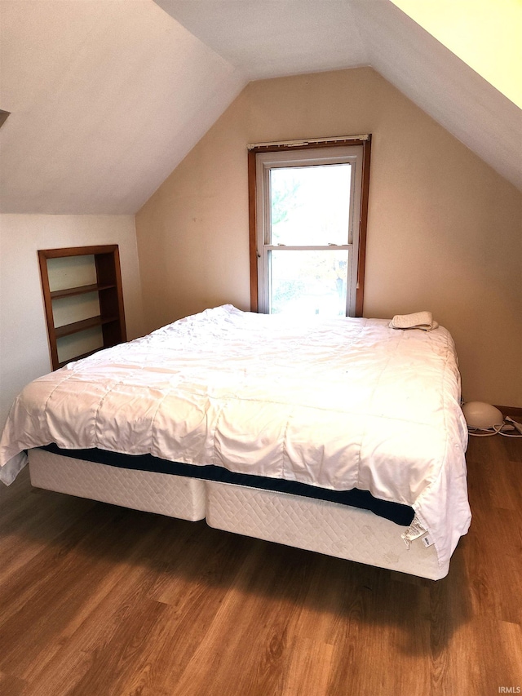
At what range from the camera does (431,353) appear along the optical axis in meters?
2.46

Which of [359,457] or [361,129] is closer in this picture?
[359,457]

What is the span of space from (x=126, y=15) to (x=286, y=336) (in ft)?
6.24

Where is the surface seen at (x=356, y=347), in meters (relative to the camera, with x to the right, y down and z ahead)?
(0.56, 0.00, 2.67)

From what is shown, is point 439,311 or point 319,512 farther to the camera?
point 439,311

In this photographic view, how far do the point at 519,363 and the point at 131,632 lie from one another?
3.00m

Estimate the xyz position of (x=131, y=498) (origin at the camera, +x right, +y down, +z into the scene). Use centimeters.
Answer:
(-55, 64, 195)

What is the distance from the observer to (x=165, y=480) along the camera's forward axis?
1.86 m

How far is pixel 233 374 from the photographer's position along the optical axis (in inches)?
83.8

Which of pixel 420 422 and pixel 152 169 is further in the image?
pixel 152 169

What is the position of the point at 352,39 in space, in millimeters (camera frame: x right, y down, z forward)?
(560, -1881, 2770)

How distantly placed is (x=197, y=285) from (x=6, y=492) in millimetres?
2173

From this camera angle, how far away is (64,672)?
57.7 inches

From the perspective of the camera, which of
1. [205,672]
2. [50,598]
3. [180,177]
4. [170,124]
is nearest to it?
[205,672]

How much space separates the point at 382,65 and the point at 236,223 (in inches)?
59.1

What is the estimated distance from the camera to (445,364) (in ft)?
7.62

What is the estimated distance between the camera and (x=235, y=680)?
1.43m

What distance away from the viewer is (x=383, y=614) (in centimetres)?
167

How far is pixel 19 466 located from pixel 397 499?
5.50ft

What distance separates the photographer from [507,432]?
3.10 meters

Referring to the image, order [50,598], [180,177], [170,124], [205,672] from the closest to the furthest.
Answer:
[205,672] → [50,598] → [170,124] → [180,177]

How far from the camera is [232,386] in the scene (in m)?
1.96

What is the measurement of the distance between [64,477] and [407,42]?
2438mm
